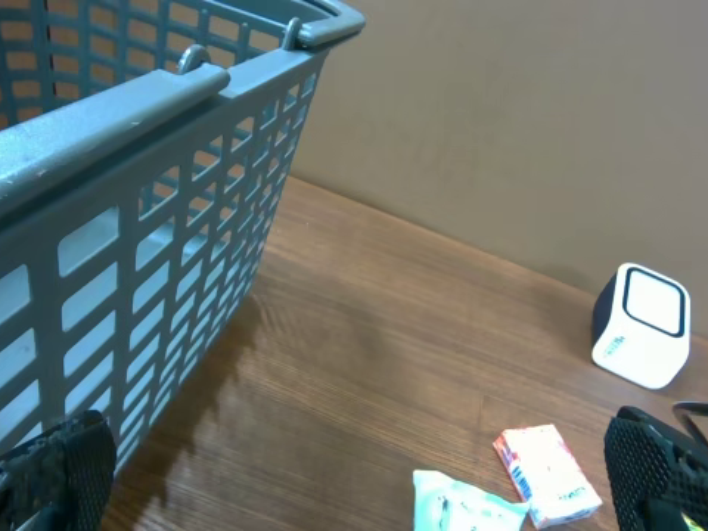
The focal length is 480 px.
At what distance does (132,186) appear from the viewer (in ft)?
0.45

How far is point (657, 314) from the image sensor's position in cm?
53.4

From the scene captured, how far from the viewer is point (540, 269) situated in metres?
0.69

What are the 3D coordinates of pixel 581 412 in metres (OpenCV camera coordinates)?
(0.232, 0.150, 0.481)

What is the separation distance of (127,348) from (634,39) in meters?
0.58

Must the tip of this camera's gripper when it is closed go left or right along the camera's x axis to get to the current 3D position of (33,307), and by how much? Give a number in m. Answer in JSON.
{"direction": "left", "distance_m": 0.087}

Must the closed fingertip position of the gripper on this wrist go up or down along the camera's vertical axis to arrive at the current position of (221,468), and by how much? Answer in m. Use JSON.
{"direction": "down", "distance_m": 0.111}

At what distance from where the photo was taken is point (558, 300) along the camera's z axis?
25.26 inches

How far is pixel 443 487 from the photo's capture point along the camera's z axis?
1.125ft

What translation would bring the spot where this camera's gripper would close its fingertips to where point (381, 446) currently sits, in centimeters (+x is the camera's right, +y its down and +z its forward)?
(2.2, 11.3, 29.4)

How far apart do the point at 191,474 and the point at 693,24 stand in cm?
63.8

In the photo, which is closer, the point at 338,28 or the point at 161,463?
the point at 338,28

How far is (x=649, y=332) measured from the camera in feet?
1.70

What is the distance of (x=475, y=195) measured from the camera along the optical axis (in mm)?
664

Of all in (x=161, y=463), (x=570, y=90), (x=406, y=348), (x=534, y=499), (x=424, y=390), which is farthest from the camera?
(x=570, y=90)

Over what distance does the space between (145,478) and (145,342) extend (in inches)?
5.95

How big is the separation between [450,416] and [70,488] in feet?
1.28

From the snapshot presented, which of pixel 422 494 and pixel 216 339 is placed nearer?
pixel 422 494

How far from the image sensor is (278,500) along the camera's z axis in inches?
13.10

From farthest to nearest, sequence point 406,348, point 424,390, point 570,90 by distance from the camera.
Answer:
point 570,90 > point 406,348 > point 424,390

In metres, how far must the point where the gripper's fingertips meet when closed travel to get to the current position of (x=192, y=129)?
0.10

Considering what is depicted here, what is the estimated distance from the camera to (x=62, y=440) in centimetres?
7.9

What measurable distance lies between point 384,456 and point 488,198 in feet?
1.33

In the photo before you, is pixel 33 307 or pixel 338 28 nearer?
pixel 33 307

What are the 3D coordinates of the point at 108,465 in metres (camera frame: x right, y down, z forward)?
(-0.047, 0.038, 0.091)

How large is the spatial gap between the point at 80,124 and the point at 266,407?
325 mm

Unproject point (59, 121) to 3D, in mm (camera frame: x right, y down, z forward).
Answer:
(-60, -30, 99)
